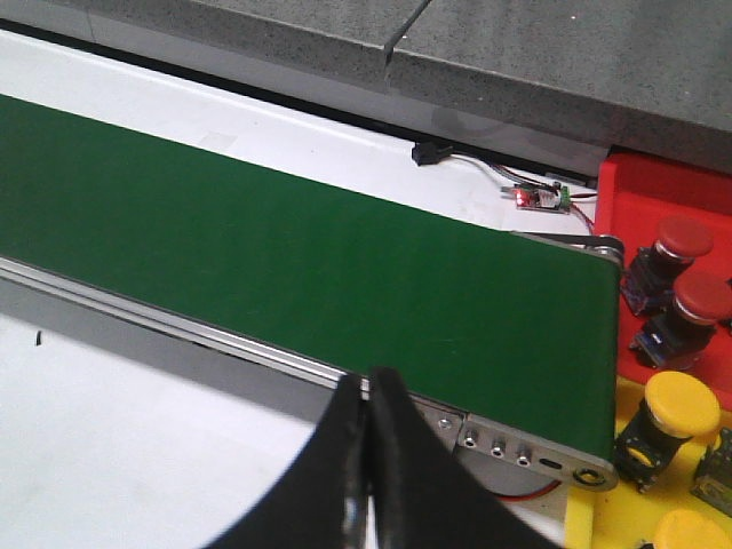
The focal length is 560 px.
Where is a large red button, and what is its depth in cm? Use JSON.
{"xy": [684, 237], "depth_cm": 39.2}
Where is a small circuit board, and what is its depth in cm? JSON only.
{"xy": [534, 199], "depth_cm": 52.5}
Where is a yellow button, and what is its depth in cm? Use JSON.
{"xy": [682, 403], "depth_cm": 30.3}
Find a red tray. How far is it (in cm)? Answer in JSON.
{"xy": [644, 189], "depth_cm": 52.8}
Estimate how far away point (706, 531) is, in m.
0.260
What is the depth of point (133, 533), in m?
0.314
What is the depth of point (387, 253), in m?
0.378
